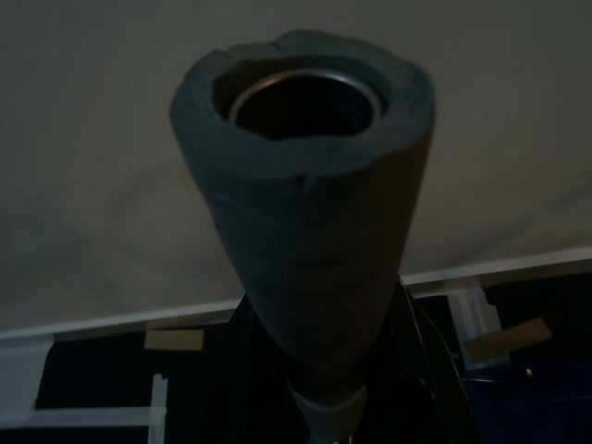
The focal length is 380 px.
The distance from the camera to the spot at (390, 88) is 6 centimetres.
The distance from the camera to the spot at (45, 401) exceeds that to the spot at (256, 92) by 67 centimetres.
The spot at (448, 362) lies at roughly 7 centimetres from the camera.
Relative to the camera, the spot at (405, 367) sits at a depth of 6 centimetres.
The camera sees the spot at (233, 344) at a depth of 7 centimetres.
